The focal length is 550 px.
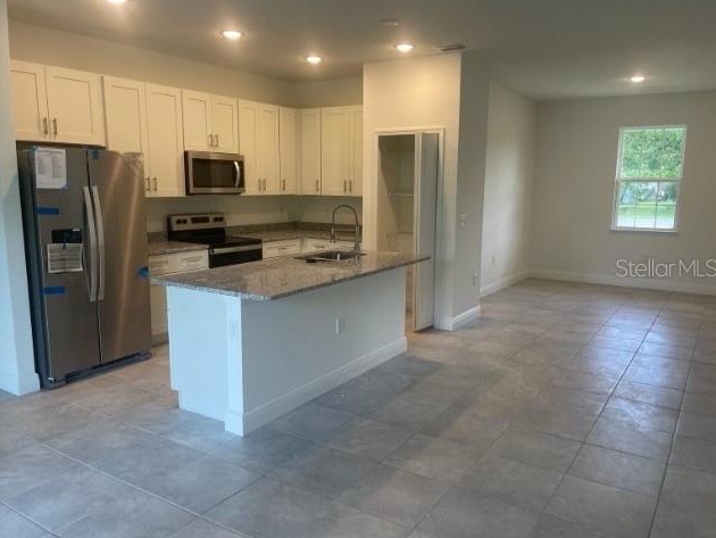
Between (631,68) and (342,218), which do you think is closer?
(631,68)

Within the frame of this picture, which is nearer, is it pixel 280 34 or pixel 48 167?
pixel 48 167

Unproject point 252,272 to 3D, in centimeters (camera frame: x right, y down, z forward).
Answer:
(-69, 2, 357)

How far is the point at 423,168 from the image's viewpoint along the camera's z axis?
16.8ft

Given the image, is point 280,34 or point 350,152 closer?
point 280,34

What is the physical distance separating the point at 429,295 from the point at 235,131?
2582mm

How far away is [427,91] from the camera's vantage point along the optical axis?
17.0 feet

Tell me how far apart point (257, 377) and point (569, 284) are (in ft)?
19.6

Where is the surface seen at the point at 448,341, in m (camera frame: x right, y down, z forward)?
(0.84, 0.68, 5.08)

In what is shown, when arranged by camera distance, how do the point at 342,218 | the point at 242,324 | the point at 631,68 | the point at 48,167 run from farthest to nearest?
1. the point at 342,218
2. the point at 631,68
3. the point at 48,167
4. the point at 242,324

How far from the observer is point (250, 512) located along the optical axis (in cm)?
245

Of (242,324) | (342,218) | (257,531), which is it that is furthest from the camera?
(342,218)

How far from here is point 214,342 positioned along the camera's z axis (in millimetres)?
3313

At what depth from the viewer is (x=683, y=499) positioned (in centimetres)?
258

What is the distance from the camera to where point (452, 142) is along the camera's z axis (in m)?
5.14

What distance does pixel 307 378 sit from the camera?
145 inches

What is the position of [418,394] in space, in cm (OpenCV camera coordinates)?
(43, 88, 383)

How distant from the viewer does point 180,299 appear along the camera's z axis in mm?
3397

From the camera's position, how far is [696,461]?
2943mm

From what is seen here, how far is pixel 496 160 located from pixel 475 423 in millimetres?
4474

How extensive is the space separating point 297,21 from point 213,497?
10.6ft

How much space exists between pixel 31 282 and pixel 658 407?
171 inches

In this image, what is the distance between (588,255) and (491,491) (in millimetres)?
6227
